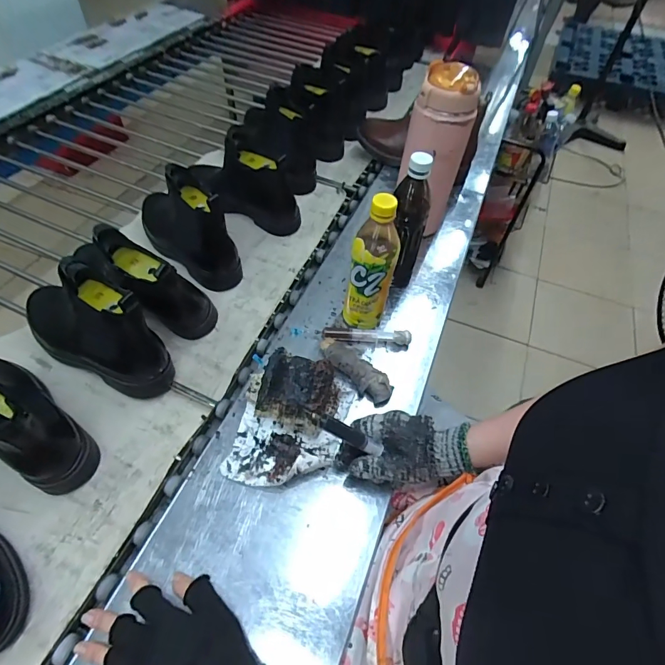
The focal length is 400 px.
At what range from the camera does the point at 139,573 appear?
412 mm

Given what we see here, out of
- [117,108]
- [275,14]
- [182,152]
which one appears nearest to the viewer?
[182,152]

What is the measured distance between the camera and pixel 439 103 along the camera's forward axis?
1.899 feet

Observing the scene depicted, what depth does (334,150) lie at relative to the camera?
0.899 metres

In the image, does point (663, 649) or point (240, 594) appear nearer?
point (663, 649)

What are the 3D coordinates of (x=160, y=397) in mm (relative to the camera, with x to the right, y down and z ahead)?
(-242, 91, 569)

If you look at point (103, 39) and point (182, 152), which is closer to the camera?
point (182, 152)

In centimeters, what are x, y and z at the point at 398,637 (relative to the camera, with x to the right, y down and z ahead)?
(5.5, 25.4, 33.6)

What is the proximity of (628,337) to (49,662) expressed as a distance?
1.792 metres

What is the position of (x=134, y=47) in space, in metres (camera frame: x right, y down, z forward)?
(-0.568, -0.818, 1.162)

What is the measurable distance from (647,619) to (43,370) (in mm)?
679

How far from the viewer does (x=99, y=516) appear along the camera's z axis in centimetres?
46.9

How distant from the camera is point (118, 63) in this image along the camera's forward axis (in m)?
1.113

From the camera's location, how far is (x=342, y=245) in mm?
730

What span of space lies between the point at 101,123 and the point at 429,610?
118.9 cm

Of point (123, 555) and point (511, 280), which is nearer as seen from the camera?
point (123, 555)

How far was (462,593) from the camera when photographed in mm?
268

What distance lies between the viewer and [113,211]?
36.46 inches

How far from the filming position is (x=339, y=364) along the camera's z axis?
1.829ft

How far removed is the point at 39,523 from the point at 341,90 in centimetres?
90.3

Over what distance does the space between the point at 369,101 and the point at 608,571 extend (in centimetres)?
114.9

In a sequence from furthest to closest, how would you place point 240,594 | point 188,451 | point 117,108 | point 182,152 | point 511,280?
1. point 511,280
2. point 117,108
3. point 182,152
4. point 188,451
5. point 240,594

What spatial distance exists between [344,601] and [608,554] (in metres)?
0.339
